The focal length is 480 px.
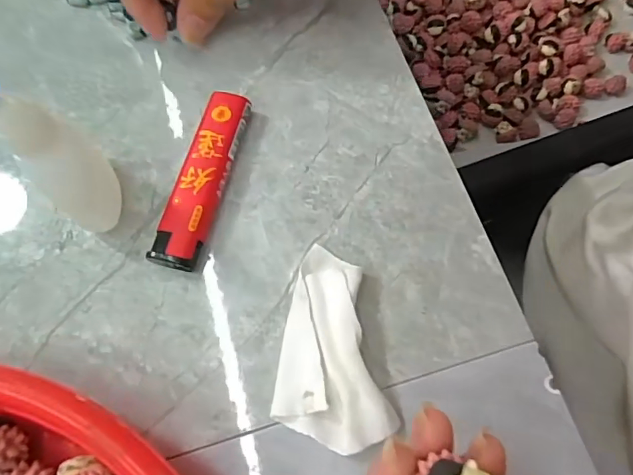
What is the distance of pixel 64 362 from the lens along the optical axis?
7.10 inches

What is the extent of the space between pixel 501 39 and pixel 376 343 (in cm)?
42.7

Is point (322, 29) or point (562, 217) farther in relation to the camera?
point (562, 217)

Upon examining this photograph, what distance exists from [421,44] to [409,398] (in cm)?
42.2

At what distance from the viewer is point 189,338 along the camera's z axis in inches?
7.16

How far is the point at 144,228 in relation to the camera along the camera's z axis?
0.198 m

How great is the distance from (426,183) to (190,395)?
0.124m

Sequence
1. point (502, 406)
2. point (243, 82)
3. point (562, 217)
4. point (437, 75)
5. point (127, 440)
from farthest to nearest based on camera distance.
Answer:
point (437, 75) → point (562, 217) → point (243, 82) → point (502, 406) → point (127, 440)

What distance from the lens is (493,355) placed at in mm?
176

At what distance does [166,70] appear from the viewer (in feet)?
0.737

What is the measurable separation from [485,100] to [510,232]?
15.6 cm

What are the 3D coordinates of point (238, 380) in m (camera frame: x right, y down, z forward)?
(-0.028, 0.052, 0.176)

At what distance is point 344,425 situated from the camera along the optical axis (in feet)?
0.543

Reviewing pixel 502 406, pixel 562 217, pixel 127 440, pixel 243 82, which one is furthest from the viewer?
pixel 562 217

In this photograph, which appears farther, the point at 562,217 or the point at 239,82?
the point at 562,217

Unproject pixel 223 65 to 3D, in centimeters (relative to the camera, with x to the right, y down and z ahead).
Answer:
(-4.4, -8.1, 22.7)

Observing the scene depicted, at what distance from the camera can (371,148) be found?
0.209m

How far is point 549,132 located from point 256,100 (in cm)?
38.1

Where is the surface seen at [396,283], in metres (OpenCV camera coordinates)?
(0.031, 0.018, 0.187)

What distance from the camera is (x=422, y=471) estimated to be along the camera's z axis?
113 millimetres

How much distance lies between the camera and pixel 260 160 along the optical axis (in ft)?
0.680

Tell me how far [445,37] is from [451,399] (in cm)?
42.3
